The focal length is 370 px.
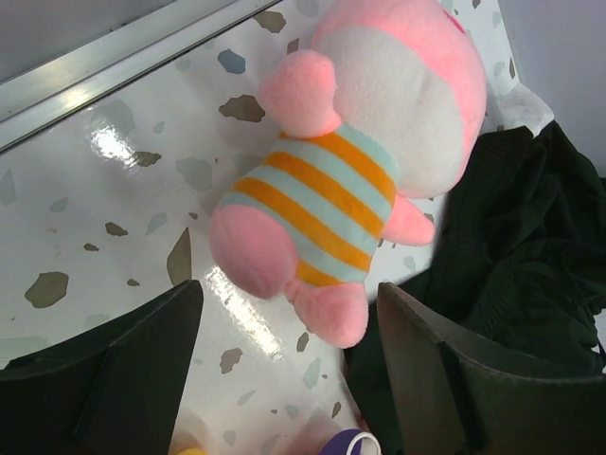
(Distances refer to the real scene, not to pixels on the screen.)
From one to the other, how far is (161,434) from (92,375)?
48 mm

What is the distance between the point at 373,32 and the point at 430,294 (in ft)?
0.661

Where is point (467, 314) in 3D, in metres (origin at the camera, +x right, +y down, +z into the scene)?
(0.117, 0.062, 0.272)

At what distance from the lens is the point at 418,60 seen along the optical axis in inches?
6.10

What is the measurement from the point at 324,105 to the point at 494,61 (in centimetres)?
23.7

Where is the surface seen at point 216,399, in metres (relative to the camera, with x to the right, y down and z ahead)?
(-0.056, 0.102, 0.221)

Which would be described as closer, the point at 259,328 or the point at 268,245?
the point at 268,245

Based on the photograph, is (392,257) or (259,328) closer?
(259,328)

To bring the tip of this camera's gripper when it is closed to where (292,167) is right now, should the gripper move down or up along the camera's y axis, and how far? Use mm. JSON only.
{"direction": "up", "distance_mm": 52}

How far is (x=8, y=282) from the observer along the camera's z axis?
0.164 metres

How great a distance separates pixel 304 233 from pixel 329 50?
0.078 metres

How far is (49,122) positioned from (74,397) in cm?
14.6

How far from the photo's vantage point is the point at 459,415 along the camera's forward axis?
72 millimetres

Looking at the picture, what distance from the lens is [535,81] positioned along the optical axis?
1.133ft

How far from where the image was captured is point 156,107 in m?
0.186

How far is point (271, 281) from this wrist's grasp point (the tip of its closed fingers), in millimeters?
14

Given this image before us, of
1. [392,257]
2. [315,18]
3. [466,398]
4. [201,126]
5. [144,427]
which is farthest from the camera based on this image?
[392,257]

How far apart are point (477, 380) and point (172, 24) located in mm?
205

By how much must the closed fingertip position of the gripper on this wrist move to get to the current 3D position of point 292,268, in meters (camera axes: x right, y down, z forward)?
(0.001, -0.007, 0.018)

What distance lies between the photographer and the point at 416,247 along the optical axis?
290 millimetres

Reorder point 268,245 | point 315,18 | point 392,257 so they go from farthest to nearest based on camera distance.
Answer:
point 392,257 > point 315,18 > point 268,245

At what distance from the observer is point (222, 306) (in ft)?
0.710

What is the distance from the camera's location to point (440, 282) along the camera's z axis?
0.290m

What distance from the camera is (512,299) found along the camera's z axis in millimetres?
294

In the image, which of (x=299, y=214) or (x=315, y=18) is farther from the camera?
(x=315, y=18)

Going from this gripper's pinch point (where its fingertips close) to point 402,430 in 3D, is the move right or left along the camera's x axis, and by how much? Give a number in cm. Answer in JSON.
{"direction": "right", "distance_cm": 3.7}

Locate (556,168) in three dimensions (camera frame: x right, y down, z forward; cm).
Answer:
(20.7, -5.2, 30.5)
